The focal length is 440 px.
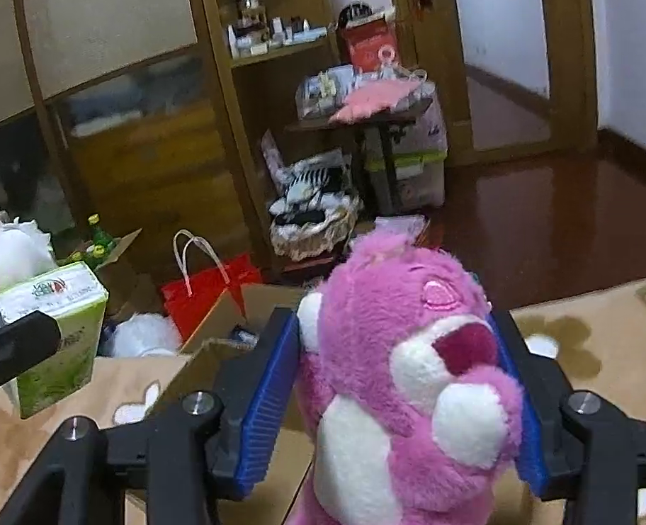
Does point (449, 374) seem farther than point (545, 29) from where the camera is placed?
No

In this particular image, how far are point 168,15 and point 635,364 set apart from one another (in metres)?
1.337

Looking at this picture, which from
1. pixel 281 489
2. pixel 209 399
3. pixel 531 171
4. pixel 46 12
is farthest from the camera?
pixel 531 171

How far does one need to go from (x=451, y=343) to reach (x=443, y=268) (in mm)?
21

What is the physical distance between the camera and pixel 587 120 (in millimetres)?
1722

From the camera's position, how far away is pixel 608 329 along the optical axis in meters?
0.349

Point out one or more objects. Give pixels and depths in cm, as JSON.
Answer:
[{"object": "pink plush bear", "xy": [404, 424], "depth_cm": 9.1}, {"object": "small cluttered table", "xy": [372, 119], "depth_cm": 113.1}, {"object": "tissue pack", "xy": [77, 356], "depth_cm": 18.2}]

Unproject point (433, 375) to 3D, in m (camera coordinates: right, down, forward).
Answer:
(0.023, 0.024, 0.088)

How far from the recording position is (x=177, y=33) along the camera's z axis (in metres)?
1.107

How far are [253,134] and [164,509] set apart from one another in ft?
4.419

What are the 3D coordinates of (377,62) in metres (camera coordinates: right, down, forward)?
(0.190, -0.739, 1.495)

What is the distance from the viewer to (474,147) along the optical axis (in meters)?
1.850

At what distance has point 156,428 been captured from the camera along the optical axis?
7.3 cm

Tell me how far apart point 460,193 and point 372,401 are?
68.17 inches

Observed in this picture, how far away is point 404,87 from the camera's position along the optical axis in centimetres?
105.5

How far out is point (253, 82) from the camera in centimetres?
132.2

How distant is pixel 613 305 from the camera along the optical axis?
372 mm

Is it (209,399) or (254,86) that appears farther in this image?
(254,86)
